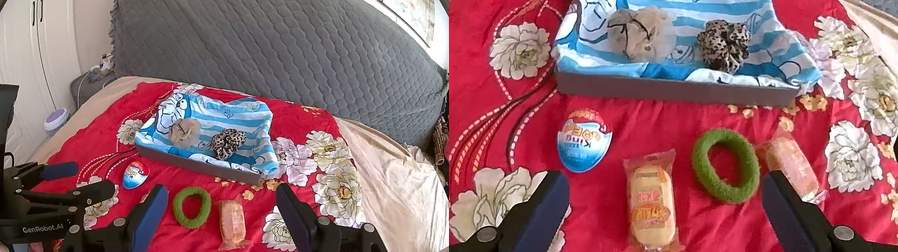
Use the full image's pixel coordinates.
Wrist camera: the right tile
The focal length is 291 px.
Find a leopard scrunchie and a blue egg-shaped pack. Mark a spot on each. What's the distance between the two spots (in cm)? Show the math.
Leopard scrunchie: pixel (723, 45), depth ≈ 33.1 cm
Blue egg-shaped pack: pixel (584, 141), depth ≈ 23.8 cm
Gap in the image plane ≈ 16.6 cm
Depth gap = 33.1 - 23.8 = 9.3 cm
Total distance = √(gap in the image plane² + depth gap²) = √(16.6² + 9.3²) = 19.0 cm
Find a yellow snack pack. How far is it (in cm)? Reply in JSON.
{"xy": [652, 206], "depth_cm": 22.3}
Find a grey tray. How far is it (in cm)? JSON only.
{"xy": [672, 90], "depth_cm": 30.3}
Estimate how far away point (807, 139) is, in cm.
30.0
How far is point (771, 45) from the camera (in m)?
0.36
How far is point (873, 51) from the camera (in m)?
0.42
